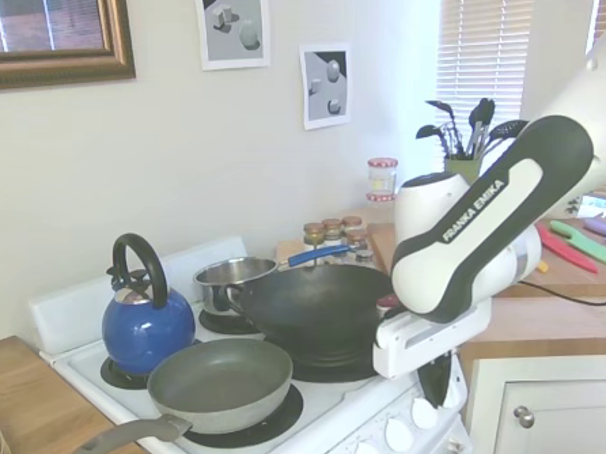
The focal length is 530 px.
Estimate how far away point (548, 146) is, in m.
0.426
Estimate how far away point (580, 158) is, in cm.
41.5
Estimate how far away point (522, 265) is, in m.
0.579
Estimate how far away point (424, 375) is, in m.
0.772
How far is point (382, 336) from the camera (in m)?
0.697
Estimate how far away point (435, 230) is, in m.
0.533
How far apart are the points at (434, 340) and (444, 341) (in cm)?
2.3
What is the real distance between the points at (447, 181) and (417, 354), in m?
0.234
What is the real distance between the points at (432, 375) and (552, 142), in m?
0.415
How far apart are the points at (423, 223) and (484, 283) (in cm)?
12.4
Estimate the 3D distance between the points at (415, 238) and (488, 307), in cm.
27.2
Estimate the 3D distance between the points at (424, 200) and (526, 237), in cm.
11.9
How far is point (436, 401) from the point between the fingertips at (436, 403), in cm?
2.0
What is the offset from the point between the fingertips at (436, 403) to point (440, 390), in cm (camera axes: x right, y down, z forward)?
-0.2, -2.3, -2.1
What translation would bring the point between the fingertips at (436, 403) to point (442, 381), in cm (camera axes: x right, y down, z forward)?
-0.1, -3.7, -2.6
